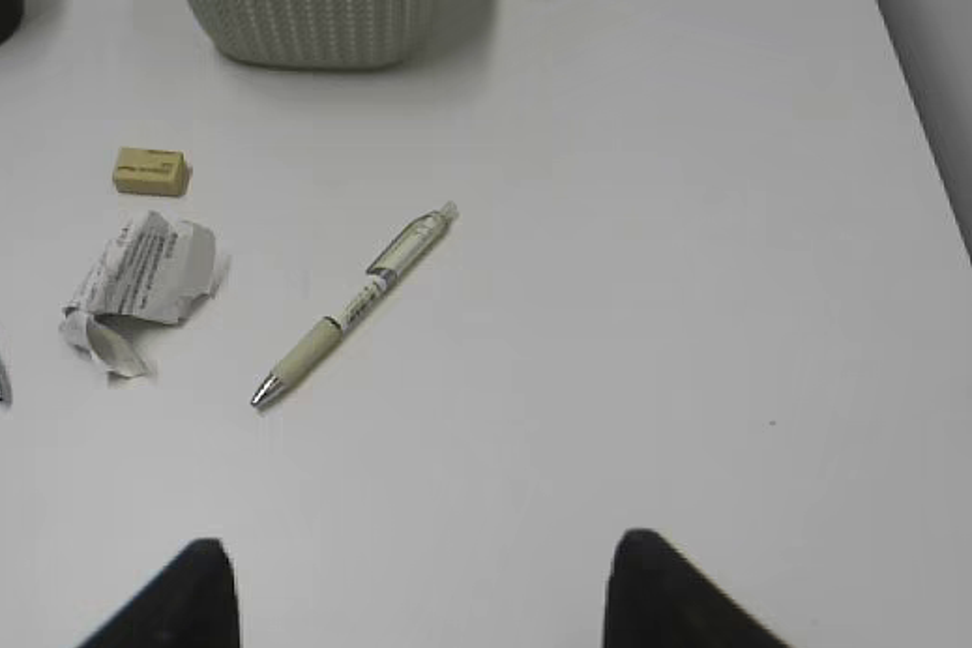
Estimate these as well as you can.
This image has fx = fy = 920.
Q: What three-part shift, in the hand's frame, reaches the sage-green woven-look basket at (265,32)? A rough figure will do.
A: Left: 8 cm, up: 6 cm, forward: 42 cm
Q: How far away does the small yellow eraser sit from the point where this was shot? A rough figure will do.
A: 46 cm
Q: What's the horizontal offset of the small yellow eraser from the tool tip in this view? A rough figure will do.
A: Left: 13 cm
